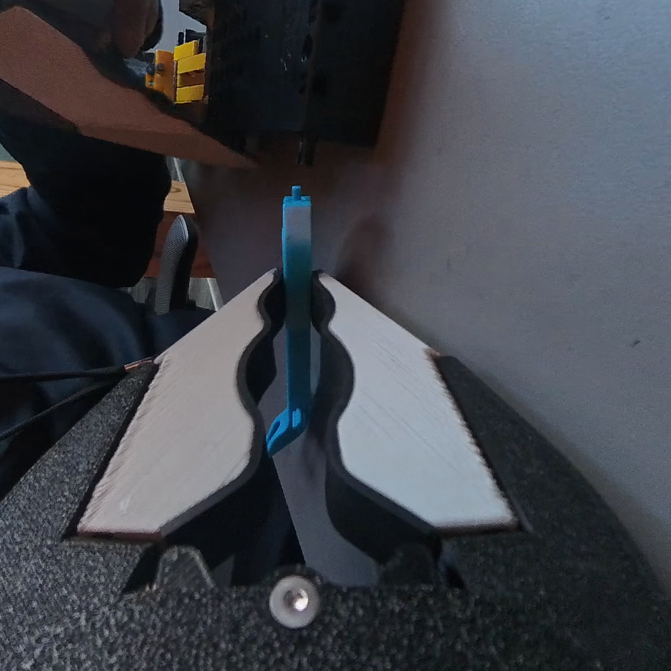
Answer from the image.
If I'm looking through this camera, how far away is pixel (351, 633) (centimetres)? A rough figure will do. Answer: 5 centimetres
Which is nearer to us in this shot, pixel (2, 294) or pixel (615, 424)? Answer: pixel (615, 424)
Can you estimate how far pixel (43, 475) is from pixel (669, 14) (centimetres)? A rough figure will do. Answer: 12 centimetres
From this vantage point, how far off is pixel (43, 475) (centimetres)? A rough figure will do. Answer: 7 centimetres
How far back from the lens is pixel (669, 14) (centimetres)? A rough figure will do. Answer: 7 centimetres
